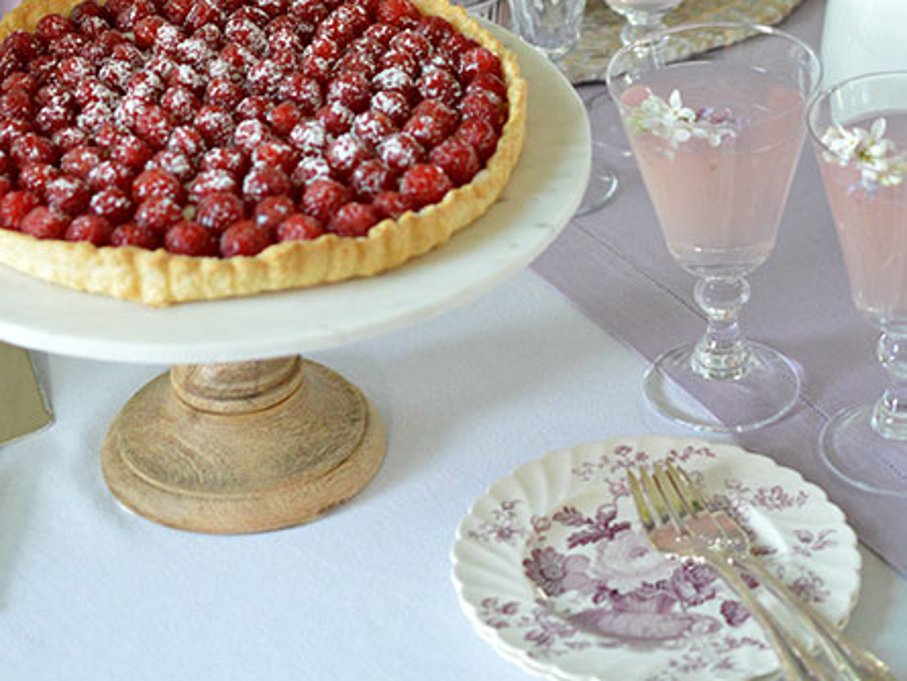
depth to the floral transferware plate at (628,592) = 988 millimeters
